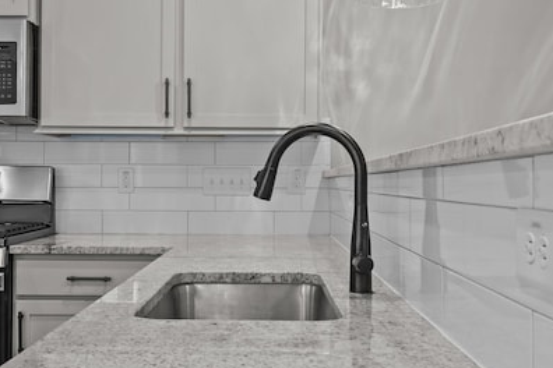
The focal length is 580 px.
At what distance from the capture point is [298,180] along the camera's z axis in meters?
2.72

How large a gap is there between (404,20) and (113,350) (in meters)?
2.28

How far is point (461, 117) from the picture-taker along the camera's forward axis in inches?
98.4

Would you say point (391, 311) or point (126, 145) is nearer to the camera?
point (391, 311)

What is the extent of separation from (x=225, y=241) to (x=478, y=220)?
1793 mm

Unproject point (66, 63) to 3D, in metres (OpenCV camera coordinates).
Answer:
(-0.87, -0.50, 2.36)

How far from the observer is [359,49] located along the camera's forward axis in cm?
274

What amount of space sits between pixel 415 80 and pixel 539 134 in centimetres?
225

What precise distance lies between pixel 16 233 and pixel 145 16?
1011mm

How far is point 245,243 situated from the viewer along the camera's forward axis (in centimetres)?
238

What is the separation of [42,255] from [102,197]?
0.59 m

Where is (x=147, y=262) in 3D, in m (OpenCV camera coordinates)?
(-0.49, 0.30, 2.20)

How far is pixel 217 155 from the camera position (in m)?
2.69

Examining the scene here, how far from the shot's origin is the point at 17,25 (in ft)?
7.47

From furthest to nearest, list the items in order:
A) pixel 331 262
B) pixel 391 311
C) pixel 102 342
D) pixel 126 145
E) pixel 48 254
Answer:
pixel 126 145
pixel 48 254
pixel 331 262
pixel 391 311
pixel 102 342

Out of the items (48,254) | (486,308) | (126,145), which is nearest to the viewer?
(486,308)

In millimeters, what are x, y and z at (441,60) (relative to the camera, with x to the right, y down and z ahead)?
(713, -534, 2548)

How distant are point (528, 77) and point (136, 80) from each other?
4.97 ft

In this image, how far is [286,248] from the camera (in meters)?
2.19

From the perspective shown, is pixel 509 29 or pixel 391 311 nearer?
pixel 391 311

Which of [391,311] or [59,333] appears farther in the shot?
[391,311]

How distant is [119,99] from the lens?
2.37 meters

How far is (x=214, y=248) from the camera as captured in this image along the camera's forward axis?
2145 mm
